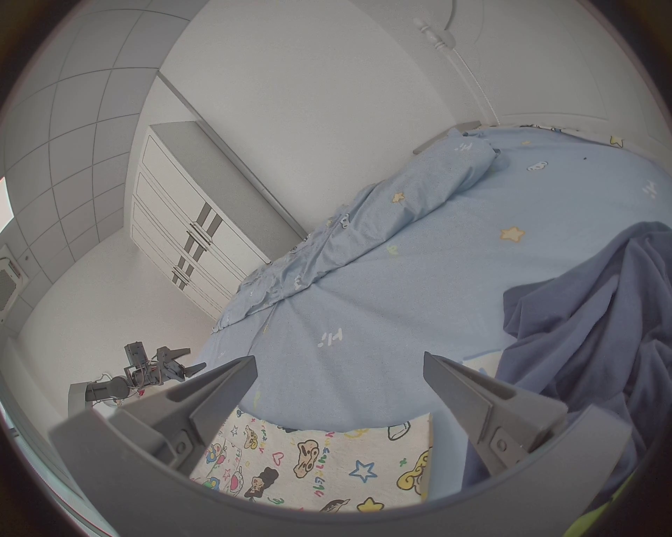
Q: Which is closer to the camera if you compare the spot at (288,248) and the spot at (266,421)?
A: spot at (266,421)
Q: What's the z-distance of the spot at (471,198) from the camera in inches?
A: 12.0
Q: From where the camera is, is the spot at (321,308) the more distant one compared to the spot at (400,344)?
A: yes
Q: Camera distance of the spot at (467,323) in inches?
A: 6.5
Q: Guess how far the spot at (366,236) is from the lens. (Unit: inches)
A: 17.6
